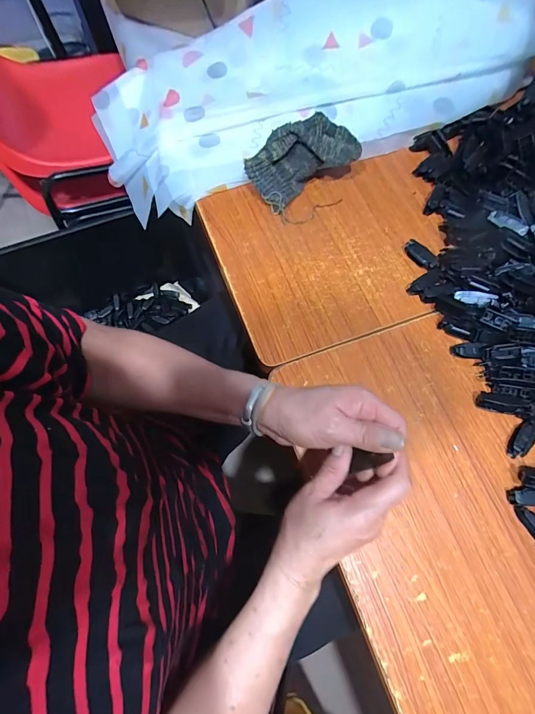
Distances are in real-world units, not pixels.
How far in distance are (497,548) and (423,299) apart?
29.3cm

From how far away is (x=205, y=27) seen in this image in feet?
1.96

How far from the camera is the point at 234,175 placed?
496mm

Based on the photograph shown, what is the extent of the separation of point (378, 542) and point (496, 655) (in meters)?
0.15

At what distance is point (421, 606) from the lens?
0.30 m

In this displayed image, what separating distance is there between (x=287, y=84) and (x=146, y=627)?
671 millimetres

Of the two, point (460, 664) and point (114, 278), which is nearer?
point (460, 664)

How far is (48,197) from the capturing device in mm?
796

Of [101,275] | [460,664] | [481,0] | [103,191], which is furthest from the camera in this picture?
[101,275]

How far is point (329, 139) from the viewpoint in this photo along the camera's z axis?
45.4 centimetres

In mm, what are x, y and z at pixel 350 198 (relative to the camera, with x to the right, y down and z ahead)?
(122, -223, 500)

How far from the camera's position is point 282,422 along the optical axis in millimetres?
277

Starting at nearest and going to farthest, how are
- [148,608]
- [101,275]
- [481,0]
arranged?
[148,608] → [481,0] → [101,275]

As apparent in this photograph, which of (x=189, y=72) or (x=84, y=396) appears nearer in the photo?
(x=84, y=396)

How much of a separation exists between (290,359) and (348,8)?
51.5 centimetres

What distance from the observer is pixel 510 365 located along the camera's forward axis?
366mm

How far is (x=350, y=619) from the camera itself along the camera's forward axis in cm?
40.0

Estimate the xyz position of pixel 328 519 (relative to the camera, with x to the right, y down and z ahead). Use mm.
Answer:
(49, 131, 253)

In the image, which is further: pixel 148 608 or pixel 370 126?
pixel 370 126

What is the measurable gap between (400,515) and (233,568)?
0.24 metres

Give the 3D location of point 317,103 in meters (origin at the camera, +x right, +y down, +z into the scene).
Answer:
(0.076, -0.362, 0.521)

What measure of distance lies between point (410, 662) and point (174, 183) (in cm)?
63.9

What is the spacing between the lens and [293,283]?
17.54 inches
